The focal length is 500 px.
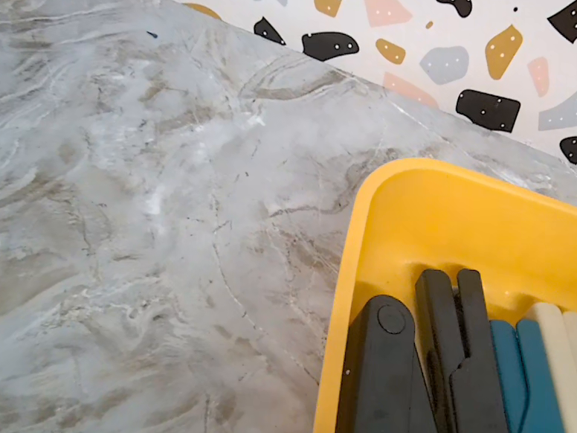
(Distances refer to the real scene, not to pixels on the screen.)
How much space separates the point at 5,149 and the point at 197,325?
0.145 metres

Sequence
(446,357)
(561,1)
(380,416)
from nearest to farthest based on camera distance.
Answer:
(380,416) → (446,357) → (561,1)

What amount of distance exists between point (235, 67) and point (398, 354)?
0.246m

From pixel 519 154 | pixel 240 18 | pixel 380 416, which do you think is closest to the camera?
pixel 380 416

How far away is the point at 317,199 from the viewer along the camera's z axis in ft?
1.103

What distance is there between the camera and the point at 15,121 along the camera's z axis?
1.082ft

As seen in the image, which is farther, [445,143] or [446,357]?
[445,143]

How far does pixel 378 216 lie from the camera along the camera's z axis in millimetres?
268

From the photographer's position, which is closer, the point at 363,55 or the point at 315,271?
the point at 315,271

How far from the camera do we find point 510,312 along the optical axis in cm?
29.6

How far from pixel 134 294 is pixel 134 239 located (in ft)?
0.110

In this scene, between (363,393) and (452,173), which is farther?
(452,173)

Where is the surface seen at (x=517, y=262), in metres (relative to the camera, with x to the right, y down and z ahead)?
(0.141, 0.026, 0.287)

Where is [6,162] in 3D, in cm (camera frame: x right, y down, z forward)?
(-15.0, -2.4, 31.1)

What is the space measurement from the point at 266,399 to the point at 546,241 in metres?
0.181

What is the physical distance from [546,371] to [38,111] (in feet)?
1.074

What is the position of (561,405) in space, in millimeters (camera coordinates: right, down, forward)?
(146, 94, 237)

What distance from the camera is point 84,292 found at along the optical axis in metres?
0.269

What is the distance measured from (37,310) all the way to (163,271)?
0.060 m

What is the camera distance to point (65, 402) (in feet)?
0.769

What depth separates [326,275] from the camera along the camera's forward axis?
0.300 metres

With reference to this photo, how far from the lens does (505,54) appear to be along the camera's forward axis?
0.399 meters

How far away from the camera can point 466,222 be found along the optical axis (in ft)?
0.911
